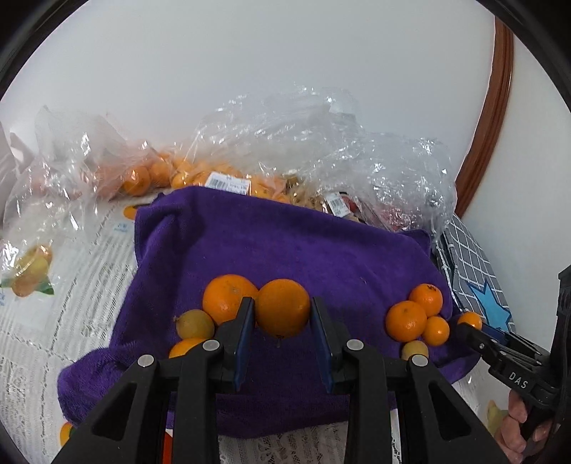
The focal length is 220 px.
What distance separates the spot at pixel (316, 364) from the spot at pixel (289, 379), in centimeters? Use a full sentence.
Answer: The distance separating the spot at pixel (316, 364) and the spot at pixel (289, 379) is roughly 2.5cm.
Could you estimate how far the spot at pixel (316, 364) is from the camera, in centimeters? Use a full sentence.
Answer: As far as I can tell, the spot at pixel (316, 364) is 14.4cm from the camera.
dist the spot at pixel (176, 159) to the spot at pixel (110, 261), in centimeters? Use a full sentence.
Answer: The real-world distance between the spot at pixel (176, 159) and the spot at pixel (110, 261) is approximately 17.5cm.
